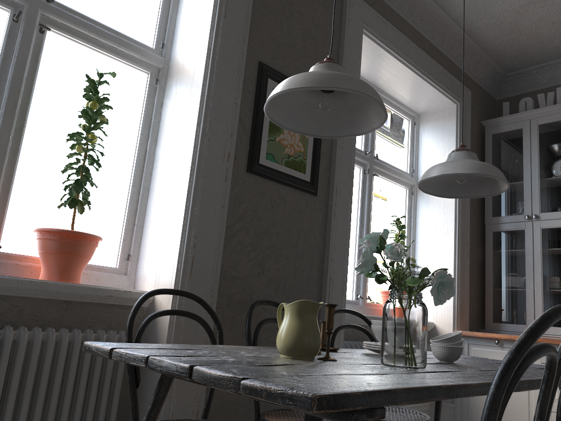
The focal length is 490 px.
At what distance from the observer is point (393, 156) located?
35.0 ft

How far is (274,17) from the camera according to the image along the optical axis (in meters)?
2.71

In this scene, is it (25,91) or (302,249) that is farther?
(302,249)

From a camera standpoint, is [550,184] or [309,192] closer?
[309,192]

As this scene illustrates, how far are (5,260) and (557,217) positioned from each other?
3.76 m

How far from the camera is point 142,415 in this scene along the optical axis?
2059mm

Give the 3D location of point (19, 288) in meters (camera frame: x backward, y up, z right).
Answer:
(-1.82, -0.29, -1.06)

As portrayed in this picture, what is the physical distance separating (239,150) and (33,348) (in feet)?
4.06

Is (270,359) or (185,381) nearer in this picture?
(270,359)

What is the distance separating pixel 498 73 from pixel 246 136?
322 cm

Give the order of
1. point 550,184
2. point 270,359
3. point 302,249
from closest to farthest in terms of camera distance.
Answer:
point 270,359 → point 302,249 → point 550,184

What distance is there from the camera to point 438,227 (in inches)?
161

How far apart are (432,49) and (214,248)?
2.76 meters

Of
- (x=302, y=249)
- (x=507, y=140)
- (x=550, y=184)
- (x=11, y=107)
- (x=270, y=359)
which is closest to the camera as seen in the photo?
(x=270, y=359)

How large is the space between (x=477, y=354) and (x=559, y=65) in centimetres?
273

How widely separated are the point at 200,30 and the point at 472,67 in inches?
116

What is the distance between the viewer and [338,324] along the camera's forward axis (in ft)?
9.22

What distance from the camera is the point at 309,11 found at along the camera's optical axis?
293cm

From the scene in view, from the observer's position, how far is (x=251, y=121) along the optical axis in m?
2.51

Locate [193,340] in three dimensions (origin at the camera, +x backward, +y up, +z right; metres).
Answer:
(-2.11, -0.56, -0.47)

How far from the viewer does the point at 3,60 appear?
6.78 ft

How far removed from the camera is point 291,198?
8.76 feet

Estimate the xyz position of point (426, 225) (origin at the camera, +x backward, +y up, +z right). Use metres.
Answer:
(-4.17, -0.12, 1.08)
